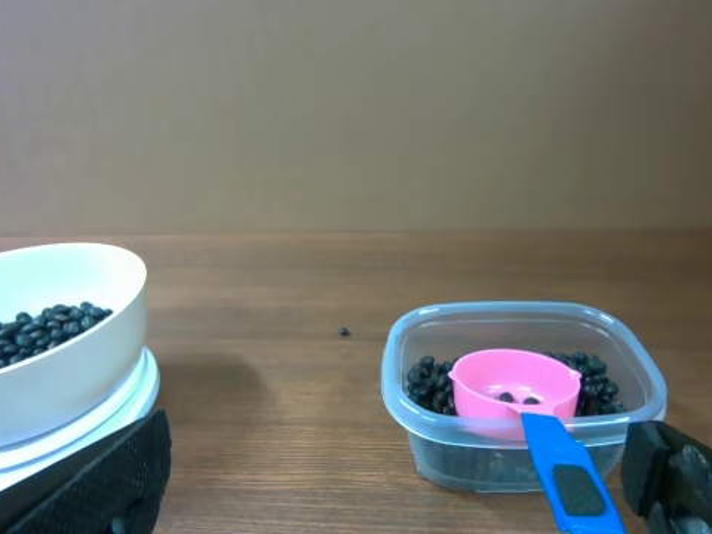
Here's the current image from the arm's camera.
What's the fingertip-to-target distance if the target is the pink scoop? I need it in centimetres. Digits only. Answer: 22.9
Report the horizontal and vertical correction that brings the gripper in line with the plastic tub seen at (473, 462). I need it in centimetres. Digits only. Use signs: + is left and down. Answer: (-3.7, 13.6)
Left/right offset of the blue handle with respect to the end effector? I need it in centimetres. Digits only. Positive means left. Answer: -6.7
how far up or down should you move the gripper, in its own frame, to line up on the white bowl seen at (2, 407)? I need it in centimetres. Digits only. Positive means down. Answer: 9.7
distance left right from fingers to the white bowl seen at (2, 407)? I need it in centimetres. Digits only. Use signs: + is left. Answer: 20.8
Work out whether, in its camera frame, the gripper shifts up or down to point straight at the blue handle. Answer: down
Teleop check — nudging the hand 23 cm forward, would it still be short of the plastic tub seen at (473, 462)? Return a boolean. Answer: False
